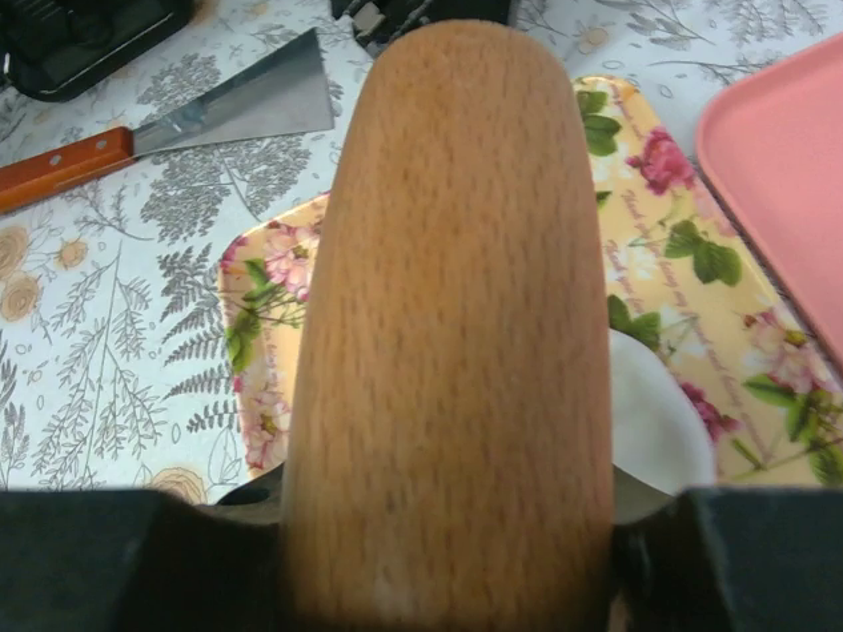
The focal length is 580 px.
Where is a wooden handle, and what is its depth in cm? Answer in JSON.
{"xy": [37, 178], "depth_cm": 34.1}
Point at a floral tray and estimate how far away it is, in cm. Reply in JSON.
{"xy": [695, 305], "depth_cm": 22.7}
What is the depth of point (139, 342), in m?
0.29
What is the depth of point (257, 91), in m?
0.34
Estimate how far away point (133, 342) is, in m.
0.30
